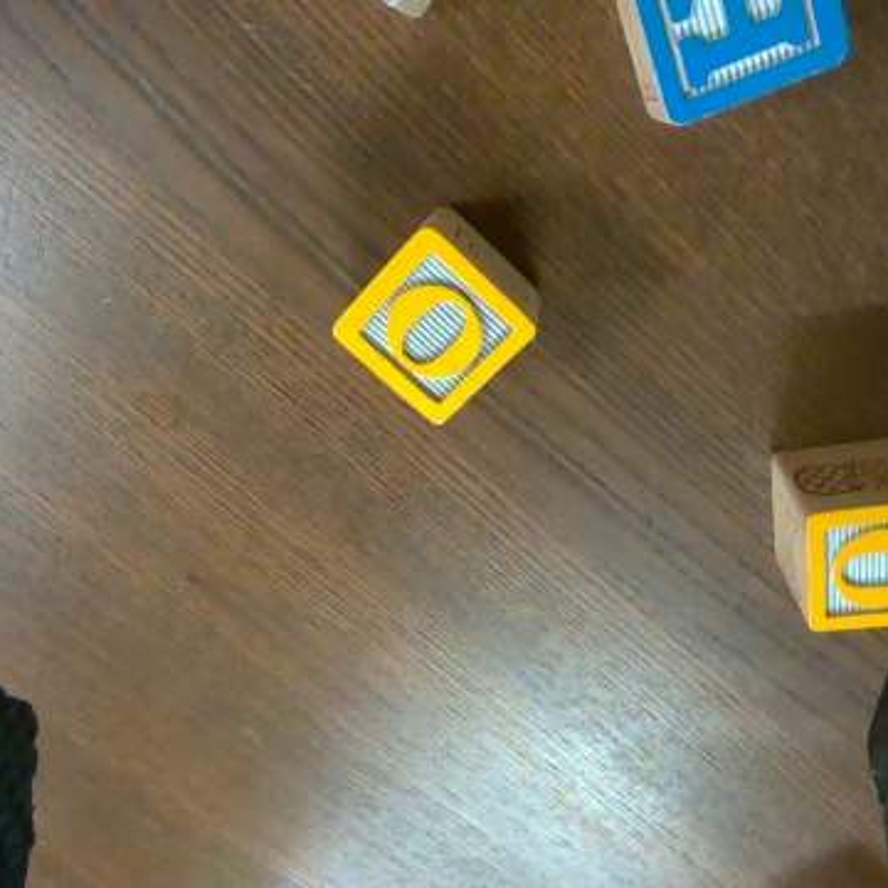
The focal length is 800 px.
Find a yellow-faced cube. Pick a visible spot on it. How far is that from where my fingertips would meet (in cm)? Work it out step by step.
Where the fingertips would meet: pixel (418, 729), depth ≈ 9.5 cm
Yellow-faced cube: pixel (435, 324), depth ≈ 15.9 cm
Ahead = object depth - fingertip depth = 15.9 - 9.5 = 6.4 cm
Right of the fingertips ≈ 0.3 cm
Down from the fingertips ≈ -5.8 cm
Straight-line distance = √(ahead² + right² + down²) = √(6.4² + 0.3² + (-5.8)²) = 8.6 cm
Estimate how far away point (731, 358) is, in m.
0.184
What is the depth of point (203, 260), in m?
0.192
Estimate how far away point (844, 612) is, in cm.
17.2
